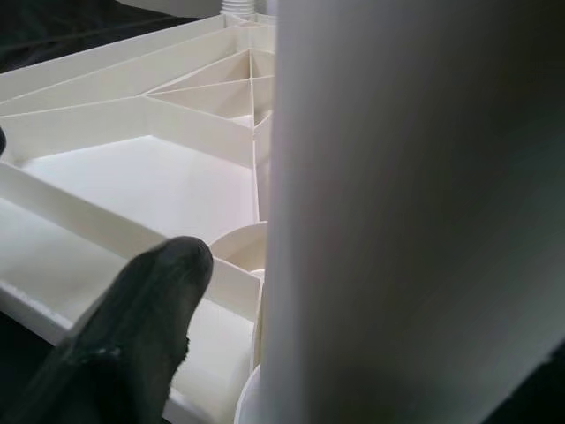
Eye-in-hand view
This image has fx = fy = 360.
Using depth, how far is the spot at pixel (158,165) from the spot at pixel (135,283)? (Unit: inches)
Around 7.6 in.
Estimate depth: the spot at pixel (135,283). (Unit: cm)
Around 6.3 cm.
